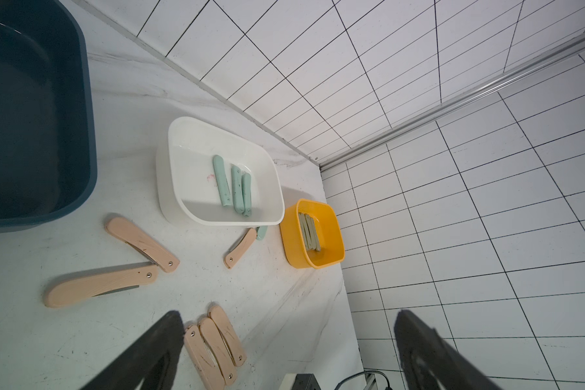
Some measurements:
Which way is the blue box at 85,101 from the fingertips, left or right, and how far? left: 20.7 cm
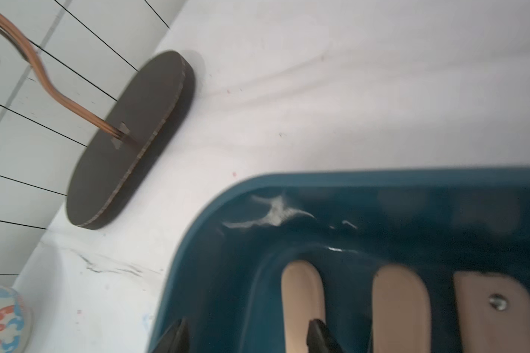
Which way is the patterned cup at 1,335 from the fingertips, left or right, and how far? left: 25.2 cm
